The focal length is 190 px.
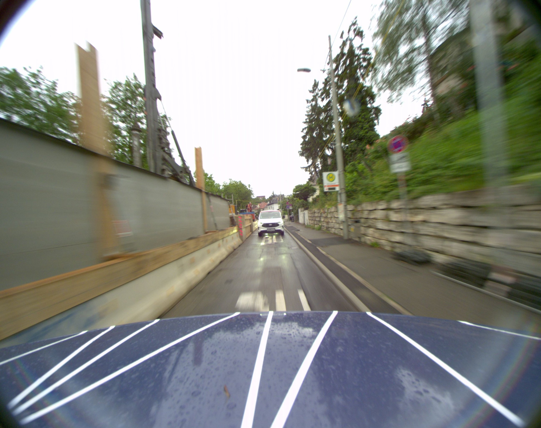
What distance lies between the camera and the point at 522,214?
2.91m

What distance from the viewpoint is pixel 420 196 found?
497 cm

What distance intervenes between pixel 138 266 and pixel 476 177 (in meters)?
6.79

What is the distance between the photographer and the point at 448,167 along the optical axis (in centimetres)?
510

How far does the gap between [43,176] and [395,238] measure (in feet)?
24.2

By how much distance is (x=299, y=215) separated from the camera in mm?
25617

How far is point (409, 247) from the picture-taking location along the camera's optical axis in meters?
4.63

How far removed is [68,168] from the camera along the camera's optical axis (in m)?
2.38

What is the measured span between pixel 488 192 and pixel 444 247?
1292 mm

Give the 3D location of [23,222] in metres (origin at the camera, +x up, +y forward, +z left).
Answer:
(-0.06, 1.92, 2.51)

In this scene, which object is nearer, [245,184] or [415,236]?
[415,236]

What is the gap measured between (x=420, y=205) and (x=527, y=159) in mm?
1837

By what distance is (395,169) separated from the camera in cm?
452

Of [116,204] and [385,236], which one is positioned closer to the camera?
[116,204]

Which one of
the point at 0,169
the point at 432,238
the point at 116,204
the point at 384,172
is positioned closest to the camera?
the point at 0,169

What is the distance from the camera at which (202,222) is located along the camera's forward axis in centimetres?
669

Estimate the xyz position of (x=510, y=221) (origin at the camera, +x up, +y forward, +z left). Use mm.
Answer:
(-83, 3015, -3785)

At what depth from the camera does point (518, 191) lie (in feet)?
10.0

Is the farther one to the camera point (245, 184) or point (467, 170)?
point (245, 184)

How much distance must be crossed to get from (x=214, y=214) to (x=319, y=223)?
9.58 meters

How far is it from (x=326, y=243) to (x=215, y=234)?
513 cm

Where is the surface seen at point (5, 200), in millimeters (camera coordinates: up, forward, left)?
(147, 1798, 2523)

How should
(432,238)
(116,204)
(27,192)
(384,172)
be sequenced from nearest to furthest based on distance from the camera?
(27,192) < (116,204) < (432,238) < (384,172)
